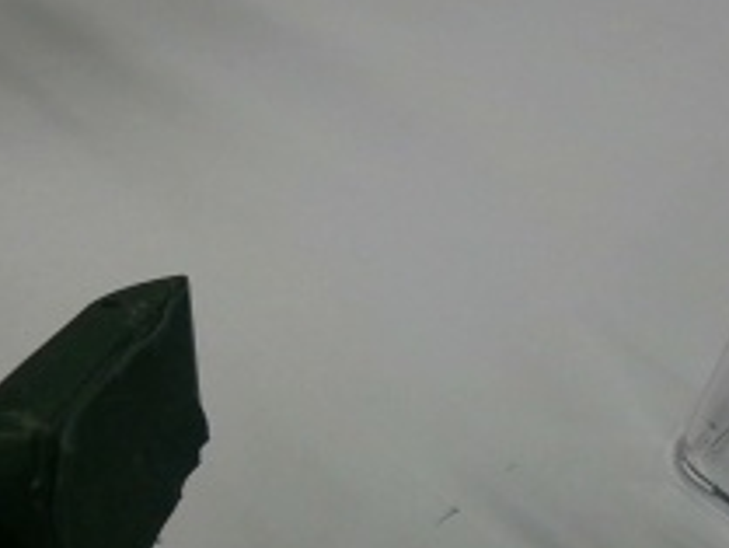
[INFO] distance from camera to the spot at pixel (x=5, y=165) (inches): 10.1
[INFO] the spot at pixel (x=507, y=267) camera range (inches): 8.7
[INFO] range the spot at pixel (x=329, y=263) to the spot at pixel (x=507, y=267) (inches): 2.0
[INFO] the spot at pixel (x=61, y=232) distance from the spot at pixel (x=5, y=165) (inches): 1.7
